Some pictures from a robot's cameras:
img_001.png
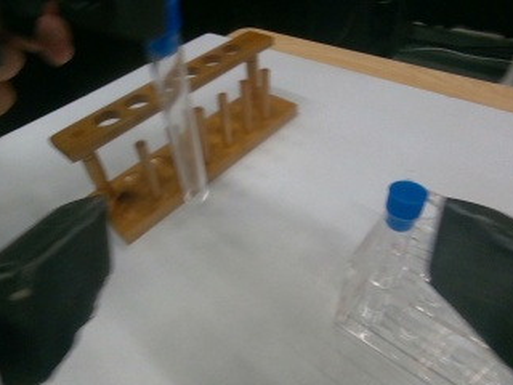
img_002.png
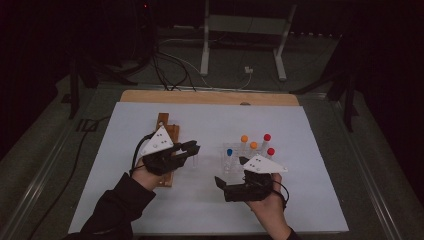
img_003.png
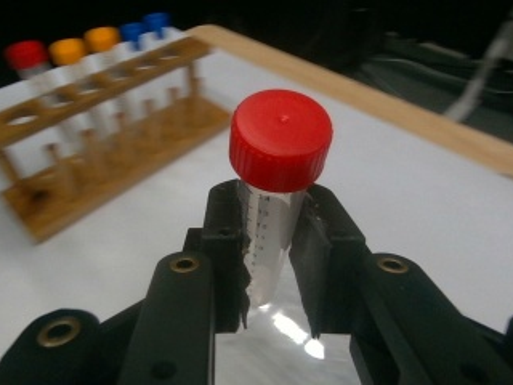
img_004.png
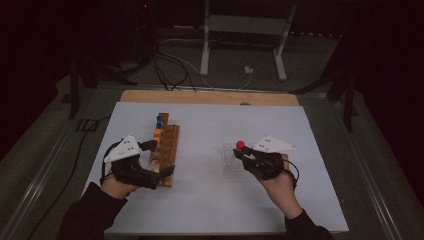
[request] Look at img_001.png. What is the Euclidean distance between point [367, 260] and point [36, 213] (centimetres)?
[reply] approx. 30.0 cm
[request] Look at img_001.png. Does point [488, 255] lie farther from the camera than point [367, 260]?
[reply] no
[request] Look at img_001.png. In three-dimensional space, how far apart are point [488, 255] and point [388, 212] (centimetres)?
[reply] approx. 9.0 cm
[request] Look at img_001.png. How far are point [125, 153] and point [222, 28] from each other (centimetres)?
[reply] approx. 126.6 cm
